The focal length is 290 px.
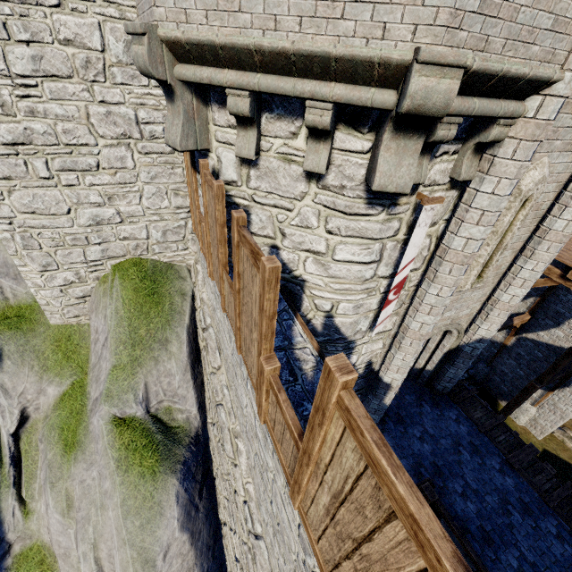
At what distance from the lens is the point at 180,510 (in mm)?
6703

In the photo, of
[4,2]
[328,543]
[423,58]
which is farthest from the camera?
[4,2]

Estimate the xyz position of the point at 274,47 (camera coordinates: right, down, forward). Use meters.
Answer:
(-0.12, -2.52, 3.03)

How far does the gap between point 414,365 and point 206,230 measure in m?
8.64

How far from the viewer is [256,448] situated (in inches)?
182

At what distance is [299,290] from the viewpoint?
5418 millimetres

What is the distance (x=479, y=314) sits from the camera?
766cm

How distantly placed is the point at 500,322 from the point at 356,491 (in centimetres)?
772

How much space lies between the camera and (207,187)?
4.32 m

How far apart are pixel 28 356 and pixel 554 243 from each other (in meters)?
12.7

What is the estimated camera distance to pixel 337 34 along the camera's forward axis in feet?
9.18

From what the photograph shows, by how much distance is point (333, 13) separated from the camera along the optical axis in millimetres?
2727

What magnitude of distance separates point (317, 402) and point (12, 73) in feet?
22.5

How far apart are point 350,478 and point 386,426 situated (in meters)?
8.01

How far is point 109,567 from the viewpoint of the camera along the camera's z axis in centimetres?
645

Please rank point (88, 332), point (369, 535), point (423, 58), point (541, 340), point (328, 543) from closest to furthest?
1. point (369, 535)
2. point (328, 543)
3. point (423, 58)
4. point (88, 332)
5. point (541, 340)

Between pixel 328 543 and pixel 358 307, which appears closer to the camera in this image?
pixel 328 543

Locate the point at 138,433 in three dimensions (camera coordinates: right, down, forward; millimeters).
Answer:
(-3335, 3315, 6449)

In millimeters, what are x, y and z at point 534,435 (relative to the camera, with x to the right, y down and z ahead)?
(12932, 7778, 14859)

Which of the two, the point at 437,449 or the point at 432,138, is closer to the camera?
the point at 432,138

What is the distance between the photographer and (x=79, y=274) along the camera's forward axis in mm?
7004

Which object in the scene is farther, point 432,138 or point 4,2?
point 4,2

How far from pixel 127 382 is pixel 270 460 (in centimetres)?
438
